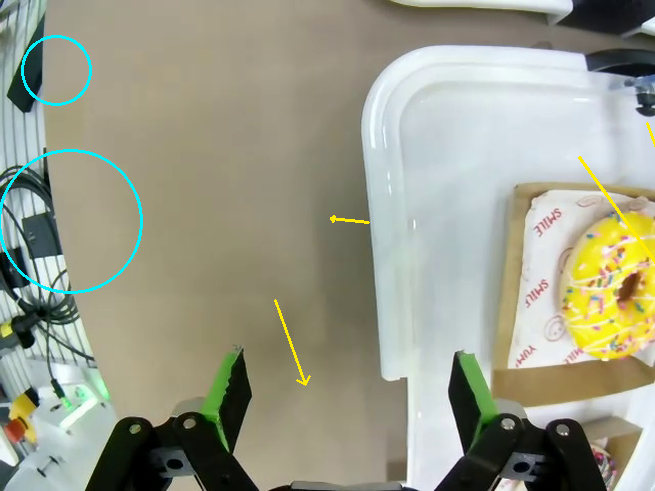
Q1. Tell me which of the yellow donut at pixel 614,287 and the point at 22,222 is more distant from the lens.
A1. point at 22,222

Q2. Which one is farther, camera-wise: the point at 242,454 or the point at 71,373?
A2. point at 71,373

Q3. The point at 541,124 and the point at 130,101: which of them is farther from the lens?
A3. point at 130,101

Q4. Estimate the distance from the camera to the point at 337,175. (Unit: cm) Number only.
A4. 20

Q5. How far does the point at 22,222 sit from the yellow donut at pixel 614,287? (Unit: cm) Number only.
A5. 64

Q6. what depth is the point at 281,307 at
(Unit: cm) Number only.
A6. 23

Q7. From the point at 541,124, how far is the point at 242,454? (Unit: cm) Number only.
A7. 32

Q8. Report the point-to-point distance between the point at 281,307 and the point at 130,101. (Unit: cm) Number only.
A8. 17

